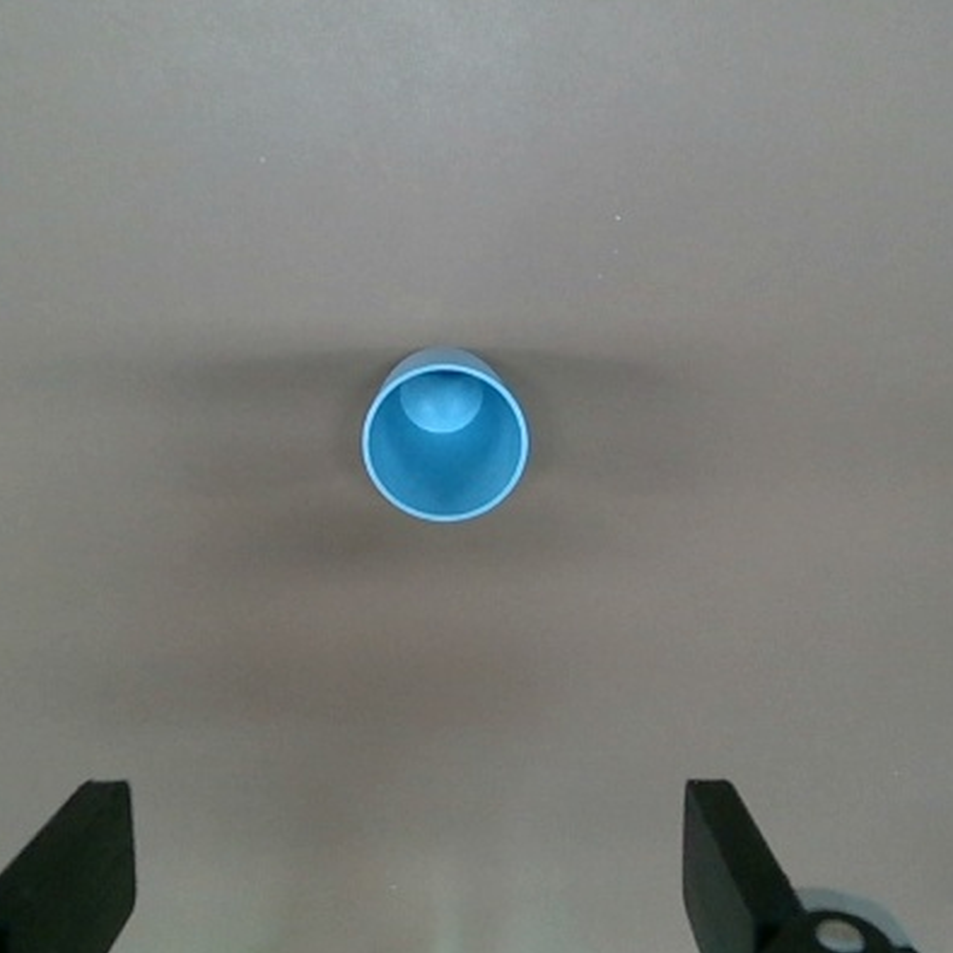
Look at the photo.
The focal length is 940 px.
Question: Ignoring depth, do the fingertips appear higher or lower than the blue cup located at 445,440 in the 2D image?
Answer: Lower.

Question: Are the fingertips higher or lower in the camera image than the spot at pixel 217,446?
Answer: Lower.

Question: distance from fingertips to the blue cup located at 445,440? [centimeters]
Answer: 38.7 centimeters.

